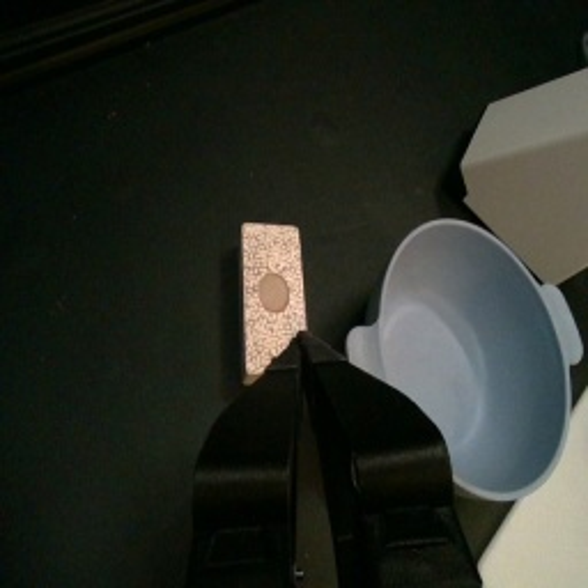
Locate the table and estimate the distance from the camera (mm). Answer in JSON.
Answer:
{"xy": [115, 207], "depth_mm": 251}

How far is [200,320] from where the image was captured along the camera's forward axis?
24.3cm

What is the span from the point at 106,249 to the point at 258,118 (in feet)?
0.47

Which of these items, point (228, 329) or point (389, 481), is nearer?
point (389, 481)

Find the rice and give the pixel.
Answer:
(274,295)

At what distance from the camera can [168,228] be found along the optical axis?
0.26 meters

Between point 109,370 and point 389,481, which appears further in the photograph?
point 109,370

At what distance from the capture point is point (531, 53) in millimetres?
408

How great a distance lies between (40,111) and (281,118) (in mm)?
179

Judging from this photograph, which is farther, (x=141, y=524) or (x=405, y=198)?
(x=405, y=198)

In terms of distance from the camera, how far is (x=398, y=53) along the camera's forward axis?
14.06 inches

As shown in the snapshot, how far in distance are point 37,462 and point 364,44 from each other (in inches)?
14.33

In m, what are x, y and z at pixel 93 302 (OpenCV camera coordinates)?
(-0.131, 0.003, 0.231)

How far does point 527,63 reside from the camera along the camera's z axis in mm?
402

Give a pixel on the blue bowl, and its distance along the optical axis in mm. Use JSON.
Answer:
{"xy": [472, 368], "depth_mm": 253}

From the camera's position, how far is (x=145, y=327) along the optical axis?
0.23m

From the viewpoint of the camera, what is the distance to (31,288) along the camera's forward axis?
0.23 meters

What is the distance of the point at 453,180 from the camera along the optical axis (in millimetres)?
330

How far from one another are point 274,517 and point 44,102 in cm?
29.7

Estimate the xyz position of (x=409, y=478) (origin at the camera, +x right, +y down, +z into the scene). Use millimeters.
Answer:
(23, 27, 71)
